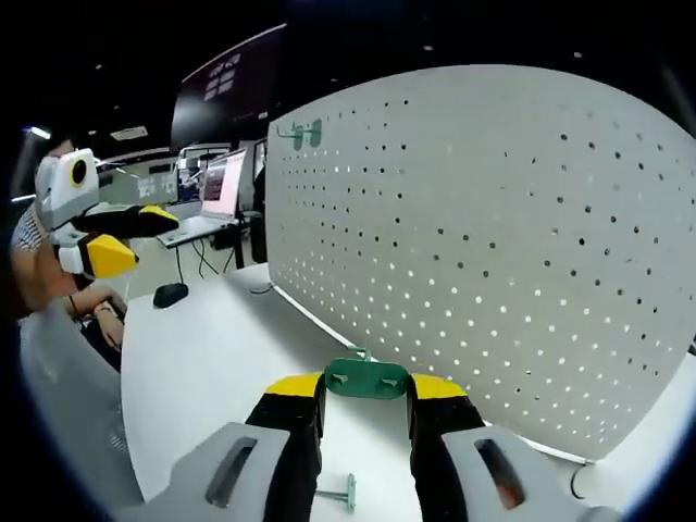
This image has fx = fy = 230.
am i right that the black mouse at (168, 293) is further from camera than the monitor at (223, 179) no
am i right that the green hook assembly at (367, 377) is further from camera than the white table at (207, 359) no
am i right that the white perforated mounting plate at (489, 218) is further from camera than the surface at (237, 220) no
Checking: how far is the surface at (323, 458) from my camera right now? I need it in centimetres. 17.0 centimetres
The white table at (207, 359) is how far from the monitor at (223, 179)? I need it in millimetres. 665 millimetres
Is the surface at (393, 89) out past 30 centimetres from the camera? no
